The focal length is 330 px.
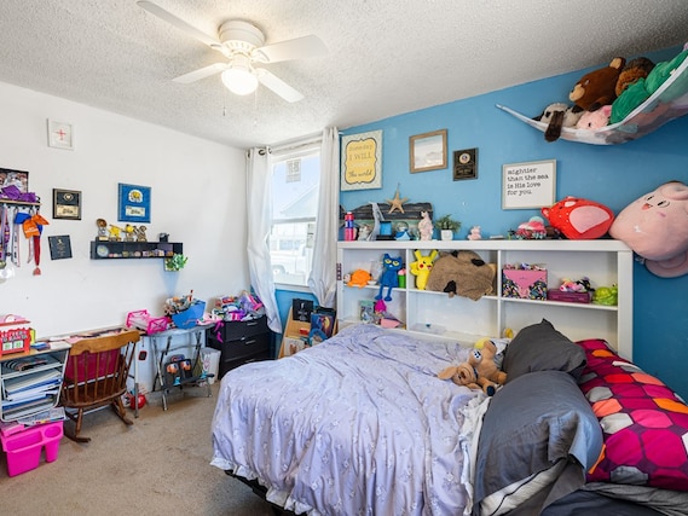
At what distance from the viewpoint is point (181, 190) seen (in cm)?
343

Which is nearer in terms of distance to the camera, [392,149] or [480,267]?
[480,267]

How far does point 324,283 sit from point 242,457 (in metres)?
1.95

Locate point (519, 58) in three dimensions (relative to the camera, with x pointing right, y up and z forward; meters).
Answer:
(1.10, 1.25, 2.08)

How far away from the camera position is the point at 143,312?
10.1ft

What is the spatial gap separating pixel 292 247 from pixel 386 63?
7.48 feet

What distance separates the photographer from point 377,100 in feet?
8.82

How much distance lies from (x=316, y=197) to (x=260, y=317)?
1485mm

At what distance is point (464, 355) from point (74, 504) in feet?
7.98

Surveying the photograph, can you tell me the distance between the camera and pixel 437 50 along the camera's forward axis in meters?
1.98

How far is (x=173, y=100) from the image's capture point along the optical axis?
105 inches

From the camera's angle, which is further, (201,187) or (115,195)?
(201,187)

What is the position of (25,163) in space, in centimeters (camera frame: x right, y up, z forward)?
(-242, 72, 245)

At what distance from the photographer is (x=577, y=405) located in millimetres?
1071

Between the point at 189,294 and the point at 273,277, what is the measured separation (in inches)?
37.5

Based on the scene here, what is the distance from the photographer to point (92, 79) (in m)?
2.31

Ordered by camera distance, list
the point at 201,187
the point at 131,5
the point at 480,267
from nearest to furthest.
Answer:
the point at 131,5 < the point at 480,267 < the point at 201,187

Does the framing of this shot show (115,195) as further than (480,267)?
Yes

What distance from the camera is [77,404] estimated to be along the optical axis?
2.30 meters

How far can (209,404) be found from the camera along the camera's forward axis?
3015 millimetres

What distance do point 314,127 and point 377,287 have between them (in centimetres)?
170

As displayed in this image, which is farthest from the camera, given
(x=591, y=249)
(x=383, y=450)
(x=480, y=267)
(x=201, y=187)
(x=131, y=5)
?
(x=201, y=187)

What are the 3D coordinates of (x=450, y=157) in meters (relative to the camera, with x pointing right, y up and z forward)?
(0.88, 0.83, 2.74)
